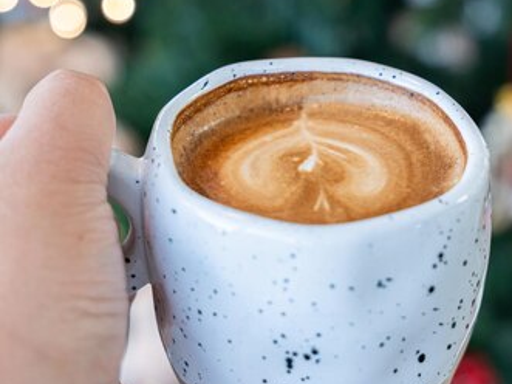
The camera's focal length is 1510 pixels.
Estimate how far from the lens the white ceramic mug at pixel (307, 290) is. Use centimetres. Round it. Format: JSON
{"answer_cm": 35}
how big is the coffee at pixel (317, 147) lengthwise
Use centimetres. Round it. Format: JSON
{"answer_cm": 8}
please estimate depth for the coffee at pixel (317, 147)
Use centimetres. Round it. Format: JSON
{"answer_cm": 41}
